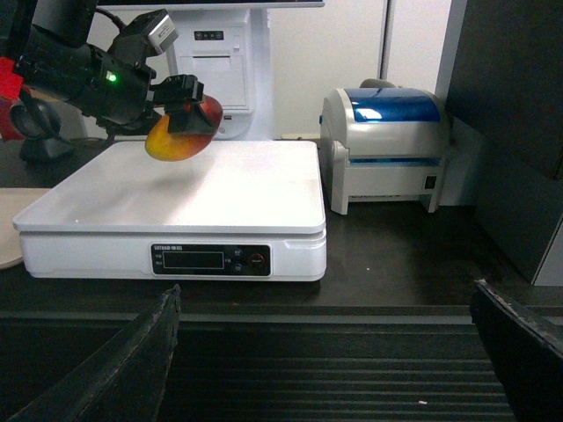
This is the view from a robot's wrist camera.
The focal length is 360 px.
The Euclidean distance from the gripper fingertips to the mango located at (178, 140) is 13 inches.
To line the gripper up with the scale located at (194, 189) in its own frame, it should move 5 inches left and 5 inches down.
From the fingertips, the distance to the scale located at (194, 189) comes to 15 inches.
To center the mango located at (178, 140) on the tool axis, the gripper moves 5 inches left and 2 inches down.
